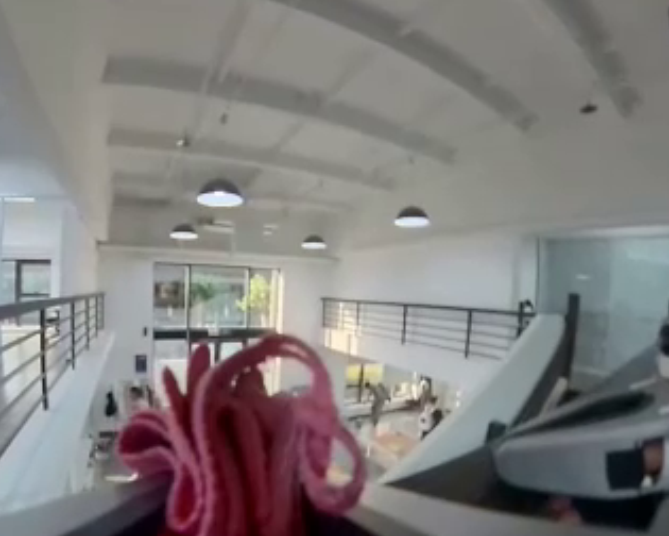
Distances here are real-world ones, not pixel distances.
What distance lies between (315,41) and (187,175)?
3752mm

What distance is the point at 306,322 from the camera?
27.794 ft

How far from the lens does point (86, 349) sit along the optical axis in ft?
11.737

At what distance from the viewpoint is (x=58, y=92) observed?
143.0 centimetres

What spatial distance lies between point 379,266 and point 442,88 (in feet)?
13.732

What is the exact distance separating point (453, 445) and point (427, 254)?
4293mm

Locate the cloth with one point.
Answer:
(249, 475)

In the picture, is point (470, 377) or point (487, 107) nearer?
point (487, 107)

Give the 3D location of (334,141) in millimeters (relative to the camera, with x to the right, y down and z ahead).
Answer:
(60, -2052, 5249)

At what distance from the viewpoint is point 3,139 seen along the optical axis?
8.717 feet

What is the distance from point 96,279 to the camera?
5.585m

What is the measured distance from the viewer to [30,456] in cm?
100.5

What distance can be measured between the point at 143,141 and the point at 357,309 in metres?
5.720

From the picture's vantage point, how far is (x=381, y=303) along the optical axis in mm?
7164

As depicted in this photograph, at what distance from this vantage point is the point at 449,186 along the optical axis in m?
5.994

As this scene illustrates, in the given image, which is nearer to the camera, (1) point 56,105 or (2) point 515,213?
(1) point 56,105

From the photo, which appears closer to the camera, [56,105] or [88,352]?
[56,105]

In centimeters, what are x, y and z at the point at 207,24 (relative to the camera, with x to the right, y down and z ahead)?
(-105.2, -244.3, 263.4)
